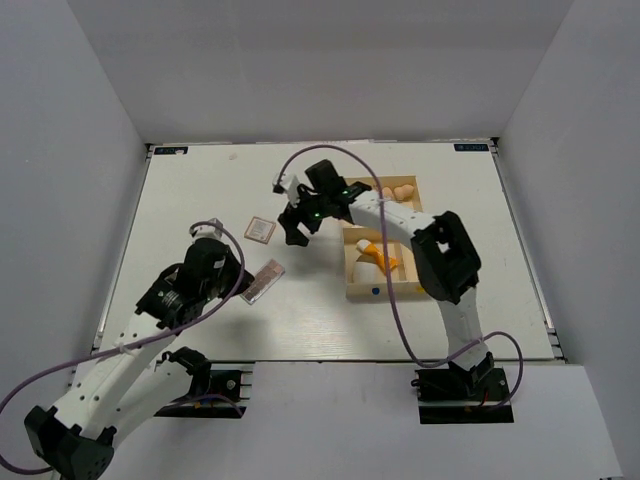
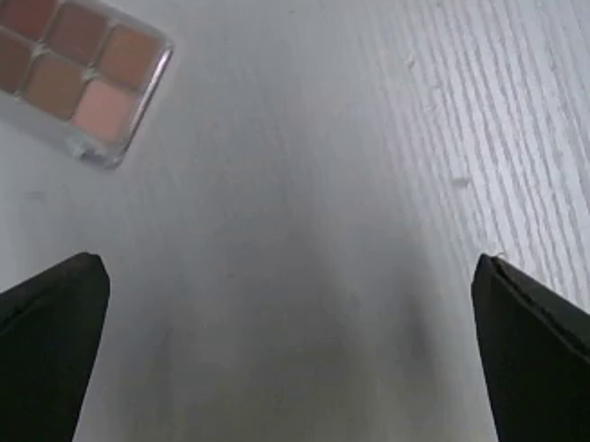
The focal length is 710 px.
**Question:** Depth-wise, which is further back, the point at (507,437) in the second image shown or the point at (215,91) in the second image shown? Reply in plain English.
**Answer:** Between the point at (215,91) in the second image shown and the point at (507,437) in the second image shown, the one that lies farther from the camera is the point at (215,91) in the second image shown.

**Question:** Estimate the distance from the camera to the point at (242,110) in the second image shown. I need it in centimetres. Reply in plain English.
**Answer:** The point at (242,110) in the second image shown is at a depth of 24.7 cm.

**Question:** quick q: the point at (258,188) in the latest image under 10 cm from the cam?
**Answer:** Nope

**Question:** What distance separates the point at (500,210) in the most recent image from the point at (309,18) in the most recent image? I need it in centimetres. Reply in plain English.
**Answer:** The vector from the point at (500,210) in the most recent image to the point at (309,18) in the most recent image has a length of 9.3 cm.

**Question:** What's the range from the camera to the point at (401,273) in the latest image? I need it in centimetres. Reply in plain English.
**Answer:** The photo places the point at (401,273) in the latest image at a depth of 24.1 cm.

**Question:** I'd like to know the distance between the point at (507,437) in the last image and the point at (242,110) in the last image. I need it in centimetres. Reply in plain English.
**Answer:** The point at (507,437) in the last image and the point at (242,110) in the last image are 15.3 cm apart.

